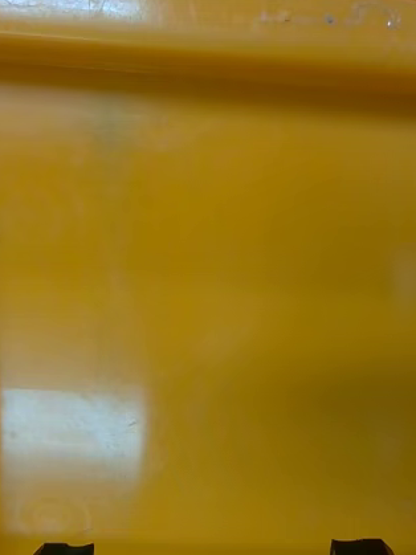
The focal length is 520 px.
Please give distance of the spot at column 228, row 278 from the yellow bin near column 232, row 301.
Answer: 1.0 cm.
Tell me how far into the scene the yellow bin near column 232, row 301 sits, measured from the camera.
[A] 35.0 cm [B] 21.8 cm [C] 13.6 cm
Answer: [B] 21.8 cm
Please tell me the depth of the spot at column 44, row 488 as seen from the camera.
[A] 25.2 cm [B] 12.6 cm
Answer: [A] 25.2 cm
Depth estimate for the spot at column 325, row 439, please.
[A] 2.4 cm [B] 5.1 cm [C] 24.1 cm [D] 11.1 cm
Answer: [C] 24.1 cm
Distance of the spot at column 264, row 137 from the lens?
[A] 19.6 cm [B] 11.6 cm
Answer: [A] 19.6 cm
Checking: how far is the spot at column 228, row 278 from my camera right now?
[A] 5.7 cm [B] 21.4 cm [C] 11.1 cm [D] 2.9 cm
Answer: [B] 21.4 cm
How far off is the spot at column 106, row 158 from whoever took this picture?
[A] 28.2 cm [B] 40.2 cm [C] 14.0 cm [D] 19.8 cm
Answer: [D] 19.8 cm
